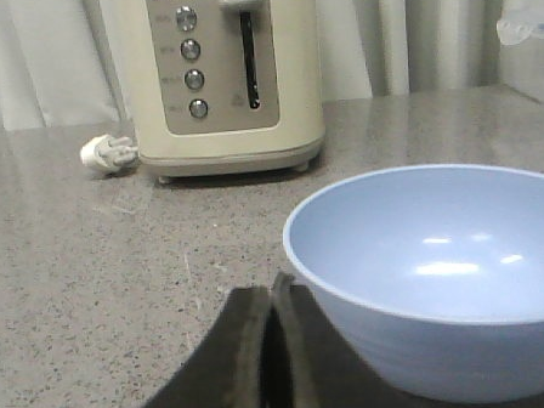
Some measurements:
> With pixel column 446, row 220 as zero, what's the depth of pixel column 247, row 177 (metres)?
0.175 metres
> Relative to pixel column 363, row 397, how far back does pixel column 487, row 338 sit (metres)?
0.102 metres
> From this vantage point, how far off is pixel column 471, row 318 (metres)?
0.178 metres
